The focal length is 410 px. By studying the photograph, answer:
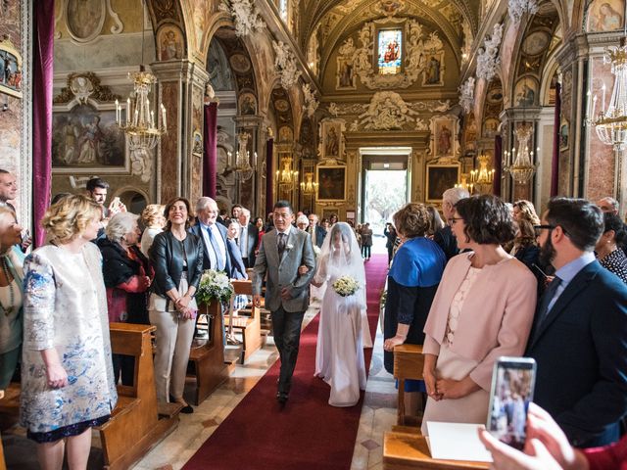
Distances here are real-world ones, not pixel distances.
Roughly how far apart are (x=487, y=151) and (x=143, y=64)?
41.8ft

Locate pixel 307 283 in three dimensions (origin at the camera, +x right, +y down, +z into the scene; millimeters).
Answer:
(-65, 495, 4168)

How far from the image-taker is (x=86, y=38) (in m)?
10.4

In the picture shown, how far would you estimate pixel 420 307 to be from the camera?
3246mm

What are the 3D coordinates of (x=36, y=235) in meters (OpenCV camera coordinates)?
(-3.52, 0.01, 5.19)

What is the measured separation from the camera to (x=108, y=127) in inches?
406

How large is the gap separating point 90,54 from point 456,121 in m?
16.6

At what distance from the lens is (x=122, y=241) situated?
3.73 m

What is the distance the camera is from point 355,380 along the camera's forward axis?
14.0 feet

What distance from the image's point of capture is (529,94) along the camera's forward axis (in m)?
11.2

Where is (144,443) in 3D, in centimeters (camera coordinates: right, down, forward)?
(-134, 165, 323)

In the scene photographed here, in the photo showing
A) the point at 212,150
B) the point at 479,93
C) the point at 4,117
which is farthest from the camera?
the point at 479,93

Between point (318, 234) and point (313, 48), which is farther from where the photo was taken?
point (313, 48)

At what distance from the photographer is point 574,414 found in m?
1.56

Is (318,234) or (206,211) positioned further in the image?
(318,234)

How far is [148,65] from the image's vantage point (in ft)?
32.7

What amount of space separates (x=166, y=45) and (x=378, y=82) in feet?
50.0

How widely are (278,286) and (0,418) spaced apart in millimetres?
2642

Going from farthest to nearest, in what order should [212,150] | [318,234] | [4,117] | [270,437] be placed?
[318,234] → [212,150] → [4,117] → [270,437]

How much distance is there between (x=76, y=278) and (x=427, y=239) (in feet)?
8.27

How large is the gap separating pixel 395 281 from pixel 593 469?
2.18 metres

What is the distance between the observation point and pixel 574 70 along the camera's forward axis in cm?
720

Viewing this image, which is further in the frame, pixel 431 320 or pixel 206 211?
pixel 206 211
